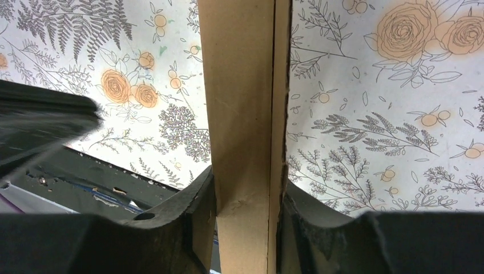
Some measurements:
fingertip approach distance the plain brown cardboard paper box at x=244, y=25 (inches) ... 0.3
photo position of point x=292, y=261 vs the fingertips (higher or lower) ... lower
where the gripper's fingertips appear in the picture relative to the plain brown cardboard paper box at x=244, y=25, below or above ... below
